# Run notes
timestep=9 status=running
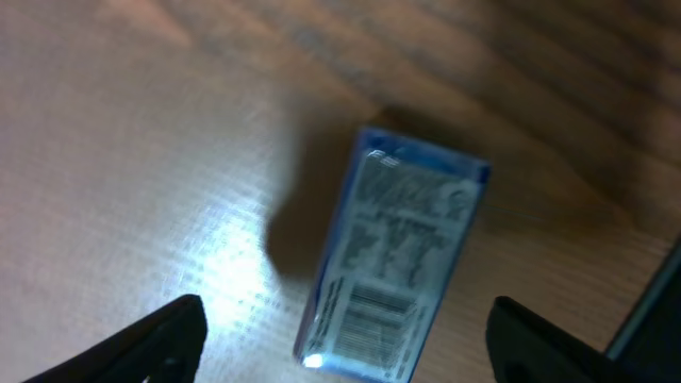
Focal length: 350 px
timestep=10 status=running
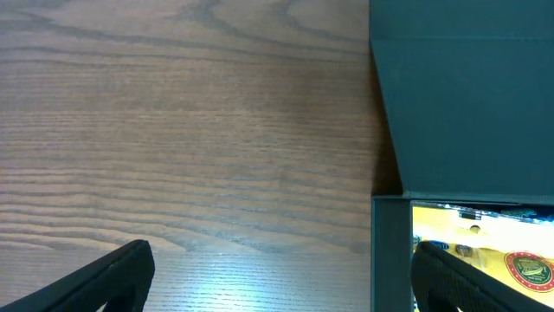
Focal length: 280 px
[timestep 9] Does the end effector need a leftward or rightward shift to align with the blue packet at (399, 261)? right
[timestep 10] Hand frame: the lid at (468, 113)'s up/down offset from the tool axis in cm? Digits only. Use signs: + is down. -0.2
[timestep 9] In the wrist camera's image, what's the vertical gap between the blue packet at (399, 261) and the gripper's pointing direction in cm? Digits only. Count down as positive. -1.0
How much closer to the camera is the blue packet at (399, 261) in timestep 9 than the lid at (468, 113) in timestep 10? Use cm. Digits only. 13.3
